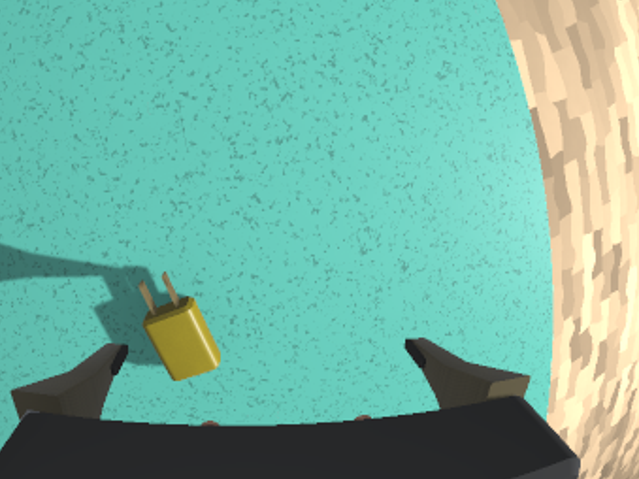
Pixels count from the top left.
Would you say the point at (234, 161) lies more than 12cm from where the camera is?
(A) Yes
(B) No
A
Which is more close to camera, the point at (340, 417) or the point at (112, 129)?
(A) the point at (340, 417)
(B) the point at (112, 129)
B
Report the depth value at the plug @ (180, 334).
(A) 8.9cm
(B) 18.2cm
B
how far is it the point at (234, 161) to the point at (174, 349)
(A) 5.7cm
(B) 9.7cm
B
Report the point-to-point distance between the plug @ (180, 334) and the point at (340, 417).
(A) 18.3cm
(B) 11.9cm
B
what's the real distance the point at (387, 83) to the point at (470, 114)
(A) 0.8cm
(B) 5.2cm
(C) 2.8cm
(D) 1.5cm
B
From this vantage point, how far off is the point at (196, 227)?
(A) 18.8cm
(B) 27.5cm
A
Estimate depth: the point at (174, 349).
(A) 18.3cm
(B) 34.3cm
A
